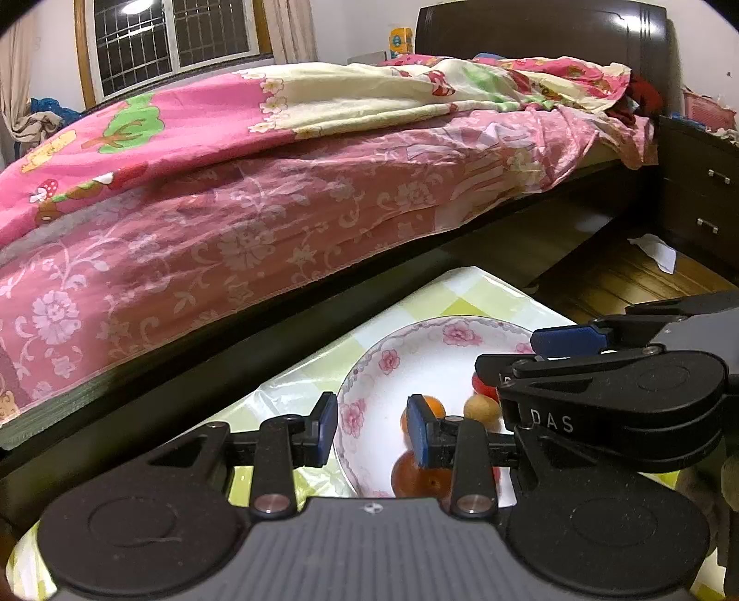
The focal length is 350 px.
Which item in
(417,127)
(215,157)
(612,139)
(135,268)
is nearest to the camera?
(135,268)

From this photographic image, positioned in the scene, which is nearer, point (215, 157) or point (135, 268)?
point (135, 268)

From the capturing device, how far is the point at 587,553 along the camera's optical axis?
3.8cm

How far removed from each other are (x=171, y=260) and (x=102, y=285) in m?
0.057

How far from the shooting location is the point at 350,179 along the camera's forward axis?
270mm

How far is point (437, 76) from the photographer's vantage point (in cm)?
36.9

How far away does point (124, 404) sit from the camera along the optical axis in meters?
0.213

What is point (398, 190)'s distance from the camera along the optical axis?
29.9cm

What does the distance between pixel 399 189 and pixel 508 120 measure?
0.835 feet

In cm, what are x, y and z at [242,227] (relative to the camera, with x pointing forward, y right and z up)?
(23.4, -9.5, 6.8)

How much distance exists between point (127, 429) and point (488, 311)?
1.135ft

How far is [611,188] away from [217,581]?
0.949m

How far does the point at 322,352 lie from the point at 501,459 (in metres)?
0.222

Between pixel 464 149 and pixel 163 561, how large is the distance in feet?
1.269

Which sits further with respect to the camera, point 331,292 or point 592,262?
point 592,262

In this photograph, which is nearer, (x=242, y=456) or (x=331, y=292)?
(x=242, y=456)

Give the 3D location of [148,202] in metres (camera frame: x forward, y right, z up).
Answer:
(0.208, -0.168, 0.088)

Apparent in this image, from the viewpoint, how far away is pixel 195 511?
0.051 metres

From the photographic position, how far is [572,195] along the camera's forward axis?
0.511 meters

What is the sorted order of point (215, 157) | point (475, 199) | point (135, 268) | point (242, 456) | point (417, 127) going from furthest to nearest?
1. point (475, 199)
2. point (417, 127)
3. point (215, 157)
4. point (135, 268)
5. point (242, 456)

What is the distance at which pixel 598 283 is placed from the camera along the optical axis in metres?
0.791

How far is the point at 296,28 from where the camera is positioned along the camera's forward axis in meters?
1.805

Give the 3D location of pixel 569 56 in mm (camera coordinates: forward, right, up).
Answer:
(996, 884, 1175)
